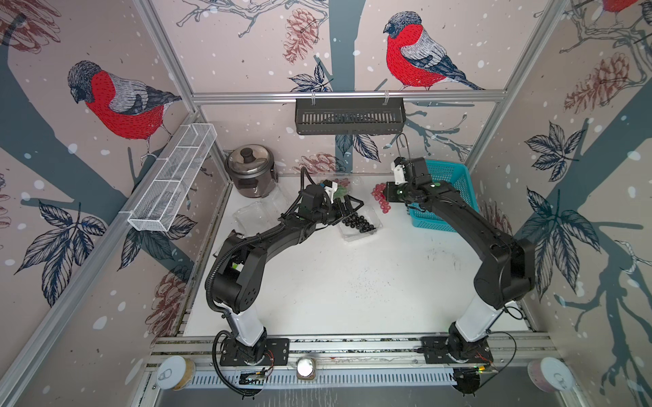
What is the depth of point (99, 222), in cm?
60.4
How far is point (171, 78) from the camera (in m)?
0.865
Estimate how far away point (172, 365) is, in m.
0.683
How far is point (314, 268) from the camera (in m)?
0.932
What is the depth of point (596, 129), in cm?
59.4
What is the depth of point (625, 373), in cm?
57.0
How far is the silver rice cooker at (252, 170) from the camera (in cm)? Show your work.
Actual size ≈ 18.9 cm
Edges: (230, 177), (275, 164)
Size in the image = sqrt((275 - 230)^2 + (177 - 164)^2) = 47 px
Focal length ≈ 250 px
Distance from the camera = focal length * actual size / size in the image = 250 * 18.9 / 47 = 100.5 cm
